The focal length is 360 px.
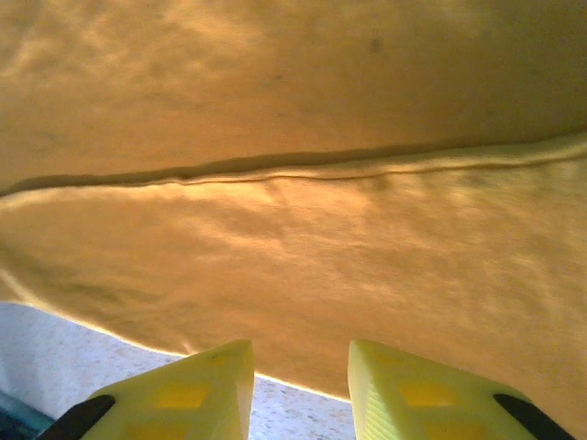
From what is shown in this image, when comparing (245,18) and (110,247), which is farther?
(110,247)

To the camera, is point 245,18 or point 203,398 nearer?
point 203,398

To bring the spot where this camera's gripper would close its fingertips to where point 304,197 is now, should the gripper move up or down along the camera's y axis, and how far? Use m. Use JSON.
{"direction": "up", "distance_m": 0.046}

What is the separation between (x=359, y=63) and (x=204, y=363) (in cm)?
10.9

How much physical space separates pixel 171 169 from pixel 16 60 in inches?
4.89

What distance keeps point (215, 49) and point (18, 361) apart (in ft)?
1.342

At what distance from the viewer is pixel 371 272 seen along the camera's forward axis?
0.153 meters

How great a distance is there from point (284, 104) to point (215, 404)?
0.377 feet

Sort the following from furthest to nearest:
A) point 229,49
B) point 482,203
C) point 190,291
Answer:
point 190,291 > point 229,49 > point 482,203

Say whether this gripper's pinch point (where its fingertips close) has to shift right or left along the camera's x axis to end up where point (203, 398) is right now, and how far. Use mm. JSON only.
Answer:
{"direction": "left", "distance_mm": 18}

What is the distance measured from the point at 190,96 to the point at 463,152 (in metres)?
0.117

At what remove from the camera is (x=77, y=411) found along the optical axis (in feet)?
0.195

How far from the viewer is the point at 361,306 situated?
16.0cm

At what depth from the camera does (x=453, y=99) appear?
11.7 cm

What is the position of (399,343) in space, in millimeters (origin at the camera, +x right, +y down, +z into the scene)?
(46, 52, 156)

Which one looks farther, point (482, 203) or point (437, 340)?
point (437, 340)

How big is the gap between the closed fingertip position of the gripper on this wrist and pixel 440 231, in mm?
74

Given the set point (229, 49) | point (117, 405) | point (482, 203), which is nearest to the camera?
point (117, 405)

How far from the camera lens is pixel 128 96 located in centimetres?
17.9

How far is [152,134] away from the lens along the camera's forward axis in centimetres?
18.0

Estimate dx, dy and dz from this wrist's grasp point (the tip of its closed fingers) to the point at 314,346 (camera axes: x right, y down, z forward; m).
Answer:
(0.008, 0.026, 0.085)

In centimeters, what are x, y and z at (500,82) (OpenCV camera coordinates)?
(6.4, -4.4, 11.0)

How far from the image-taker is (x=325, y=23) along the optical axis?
0.127 metres

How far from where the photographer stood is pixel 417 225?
0.137 metres

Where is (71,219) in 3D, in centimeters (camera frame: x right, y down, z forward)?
(-14.8, -0.3, 23.7)

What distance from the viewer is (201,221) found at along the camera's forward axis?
0.182 meters

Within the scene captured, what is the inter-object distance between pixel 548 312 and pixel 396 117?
0.087 m
